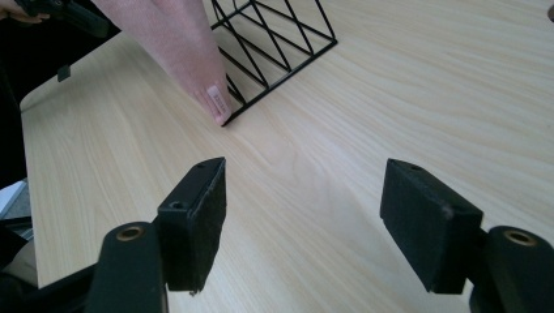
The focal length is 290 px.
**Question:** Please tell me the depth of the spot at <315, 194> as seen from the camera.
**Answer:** I'd say 8.8 inches.

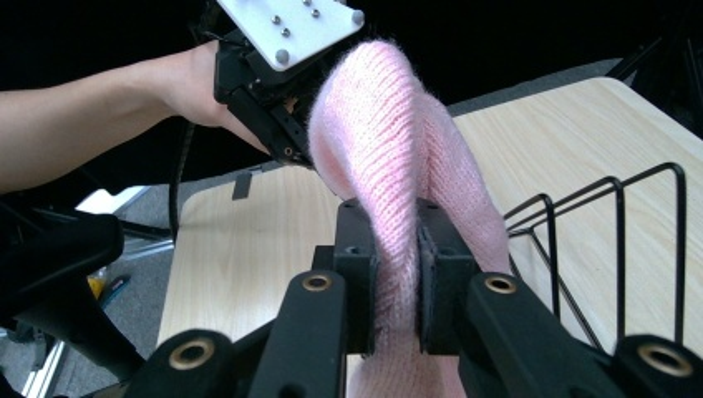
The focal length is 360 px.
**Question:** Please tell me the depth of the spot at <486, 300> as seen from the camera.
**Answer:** I'd say 2.5 inches.

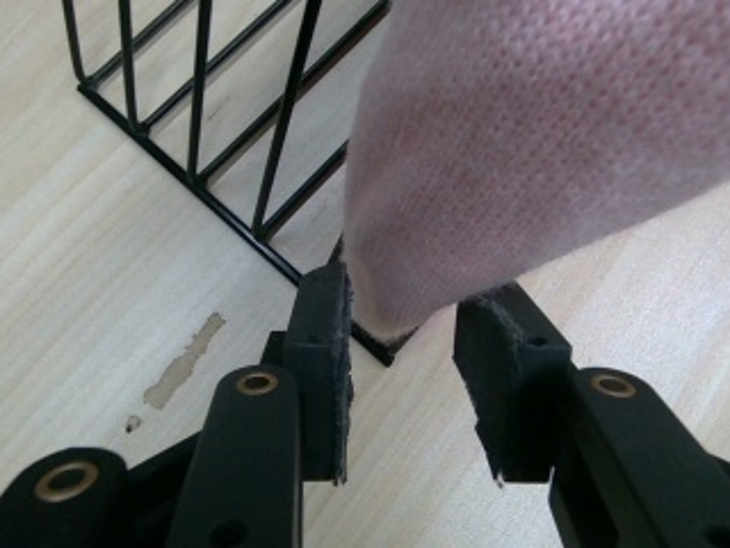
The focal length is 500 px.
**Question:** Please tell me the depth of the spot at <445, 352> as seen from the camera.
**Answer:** I'd say 7.0 inches.

